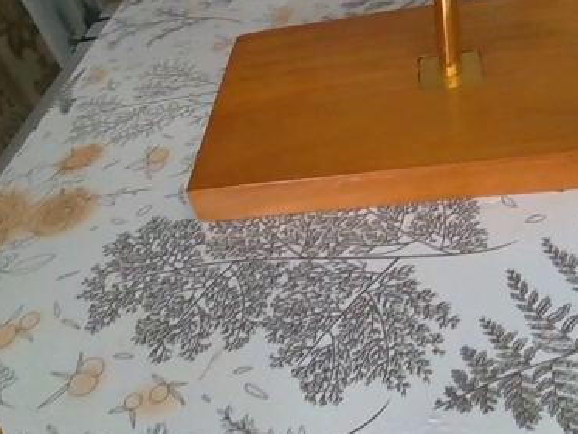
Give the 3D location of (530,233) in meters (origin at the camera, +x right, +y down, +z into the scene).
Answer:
(0.083, 0.006, 0.207)

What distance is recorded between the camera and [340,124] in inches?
9.67

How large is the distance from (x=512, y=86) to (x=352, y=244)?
90 mm

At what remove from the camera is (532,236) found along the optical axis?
8.08 inches

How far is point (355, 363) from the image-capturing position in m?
0.19

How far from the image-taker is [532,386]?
169 millimetres

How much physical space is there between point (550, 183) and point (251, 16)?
8.96 inches

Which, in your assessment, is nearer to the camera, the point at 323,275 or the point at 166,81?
the point at 323,275

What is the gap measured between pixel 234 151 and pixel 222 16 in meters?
0.17

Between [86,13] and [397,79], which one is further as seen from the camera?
[86,13]

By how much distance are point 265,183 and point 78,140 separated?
0.458 ft

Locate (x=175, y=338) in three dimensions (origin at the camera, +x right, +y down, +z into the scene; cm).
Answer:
(-4.0, 4.3, 21.3)

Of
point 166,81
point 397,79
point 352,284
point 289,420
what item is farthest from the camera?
point 166,81

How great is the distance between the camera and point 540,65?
24.1cm

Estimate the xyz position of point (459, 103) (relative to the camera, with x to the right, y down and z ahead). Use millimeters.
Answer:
(67, -45, 237)

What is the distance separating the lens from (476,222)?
0.22 meters

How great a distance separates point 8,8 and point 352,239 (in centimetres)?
35.8

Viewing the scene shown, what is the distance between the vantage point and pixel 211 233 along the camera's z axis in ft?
0.81

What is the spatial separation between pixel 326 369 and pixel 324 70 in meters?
0.14

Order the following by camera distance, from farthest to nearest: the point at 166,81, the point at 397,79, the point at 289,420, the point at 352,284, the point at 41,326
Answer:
the point at 166,81 → the point at 397,79 → the point at 41,326 → the point at 352,284 → the point at 289,420

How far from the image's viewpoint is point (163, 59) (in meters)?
0.36

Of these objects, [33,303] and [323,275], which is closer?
[323,275]

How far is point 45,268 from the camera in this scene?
0.26 meters
